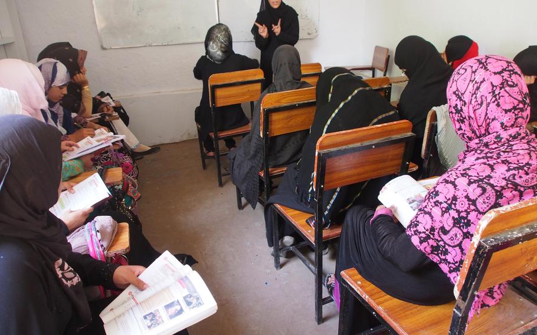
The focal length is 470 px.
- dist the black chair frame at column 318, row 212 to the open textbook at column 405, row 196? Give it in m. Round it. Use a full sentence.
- Between the black chair frame at column 318, row 212 and the open textbook at column 405, row 196, the distance is 0.37 m.
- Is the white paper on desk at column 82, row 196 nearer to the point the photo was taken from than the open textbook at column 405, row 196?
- No
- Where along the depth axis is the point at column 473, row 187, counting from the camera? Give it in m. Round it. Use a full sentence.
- The point at column 473, row 187 has a depth from the camera of 1.32 m.
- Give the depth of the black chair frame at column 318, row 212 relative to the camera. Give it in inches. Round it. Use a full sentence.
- From the viewpoint of this photo, the black chair frame at column 318, row 212 is 73 in away.
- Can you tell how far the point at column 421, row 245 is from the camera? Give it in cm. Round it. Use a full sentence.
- Relative to the camera, the point at column 421, row 245 sits at a depth of 141 cm.
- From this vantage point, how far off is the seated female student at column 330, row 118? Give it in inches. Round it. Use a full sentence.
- The z-distance from the camera to the seated female student at column 330, row 118 is 81 in.
